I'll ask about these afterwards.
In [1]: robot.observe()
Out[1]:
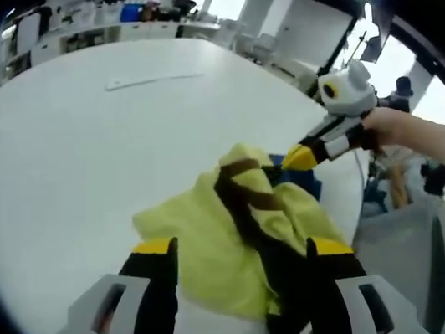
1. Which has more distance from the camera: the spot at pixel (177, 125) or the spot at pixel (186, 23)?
The spot at pixel (186, 23)
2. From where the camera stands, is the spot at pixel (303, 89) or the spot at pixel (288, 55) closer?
The spot at pixel (303, 89)
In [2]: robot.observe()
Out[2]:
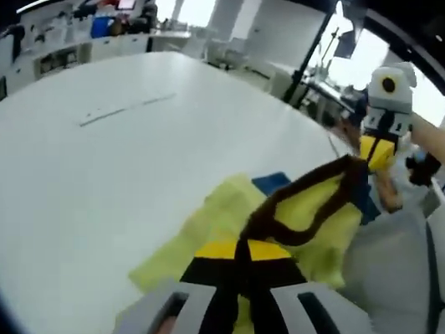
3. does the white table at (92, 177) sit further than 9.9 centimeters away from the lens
Yes
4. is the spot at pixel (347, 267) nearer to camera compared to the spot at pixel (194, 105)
Yes
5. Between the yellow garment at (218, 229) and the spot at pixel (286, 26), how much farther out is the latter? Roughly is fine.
314 centimeters
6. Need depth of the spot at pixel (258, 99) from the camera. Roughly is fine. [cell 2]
66 centimeters
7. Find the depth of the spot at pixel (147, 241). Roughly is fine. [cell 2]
19 centimeters
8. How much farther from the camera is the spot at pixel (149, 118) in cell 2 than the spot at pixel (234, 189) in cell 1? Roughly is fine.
17 centimeters
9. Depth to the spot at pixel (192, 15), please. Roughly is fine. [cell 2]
455 centimeters
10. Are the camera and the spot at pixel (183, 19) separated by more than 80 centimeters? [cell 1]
Yes
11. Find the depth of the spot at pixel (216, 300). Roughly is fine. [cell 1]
14 centimeters
